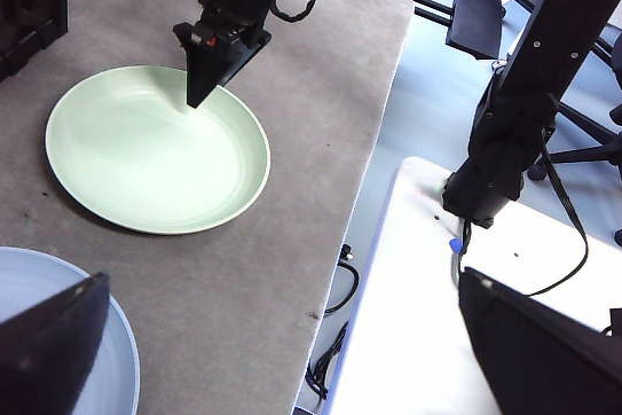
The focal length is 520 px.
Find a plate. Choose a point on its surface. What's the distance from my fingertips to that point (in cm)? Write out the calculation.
Where the fingertips would meet: pixel (284, 287), depth ≈ 13.3 cm
Plate: pixel (155, 164), depth ≈ 48.8 cm
Ahead = object depth − fingertip depth = 48.8 − 13.3 = 35.5 cm
Right of the fingertips ≈ -12.2 cm
Down from the fingertips ≈ -4.3 cm
Distance = √(ahead² + right² + down²) = √(35.5² + (-12.2)² + (-4.3)²) = 37.8 cm
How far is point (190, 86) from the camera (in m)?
0.510
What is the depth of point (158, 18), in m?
0.620
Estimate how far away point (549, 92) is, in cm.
44.6
